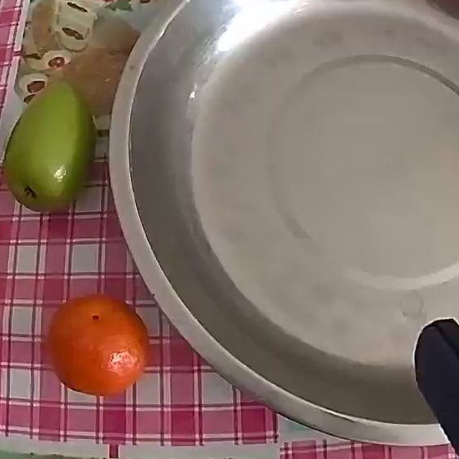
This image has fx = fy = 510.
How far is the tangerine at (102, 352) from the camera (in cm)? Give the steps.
Actual size ≈ 3.7 cm
Opposite edges: (63, 302), (129, 387)
Apparent size = √((129 − 63)² + (387 − 302)²) = 108 px
Depth = focal length × actual size / apparent size = 510 × 3.7 / 108 = 17.5 cm
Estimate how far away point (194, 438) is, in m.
0.170
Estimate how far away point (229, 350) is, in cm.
15.4
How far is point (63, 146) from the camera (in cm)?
19.1
